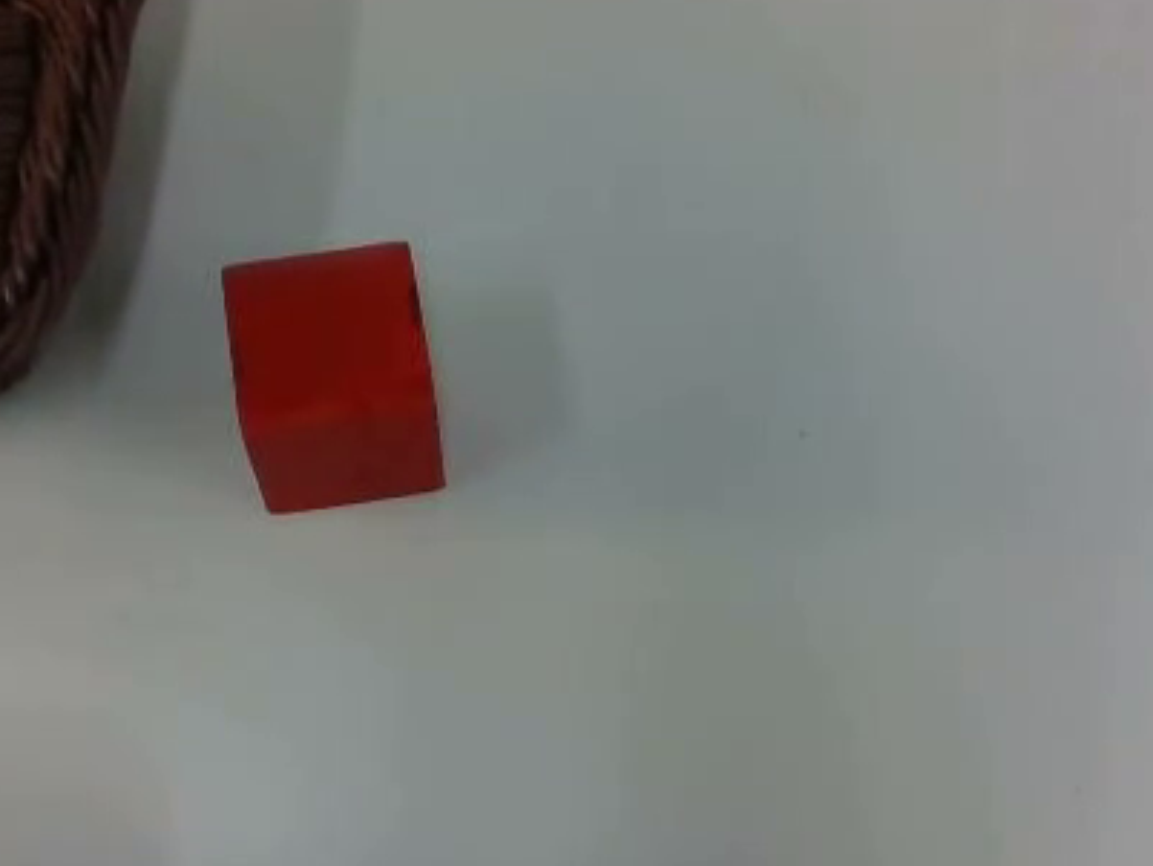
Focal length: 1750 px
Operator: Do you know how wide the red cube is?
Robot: about 49 mm
